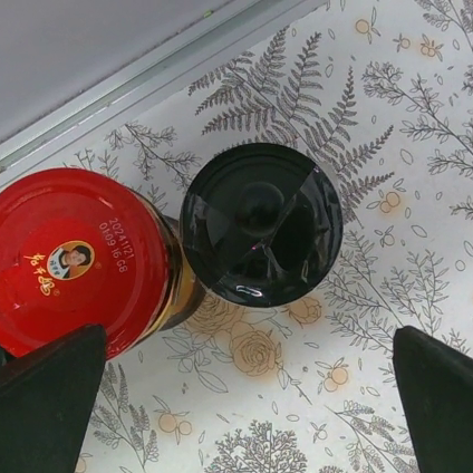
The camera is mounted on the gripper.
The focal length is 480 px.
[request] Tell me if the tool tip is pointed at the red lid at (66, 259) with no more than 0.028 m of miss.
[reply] no
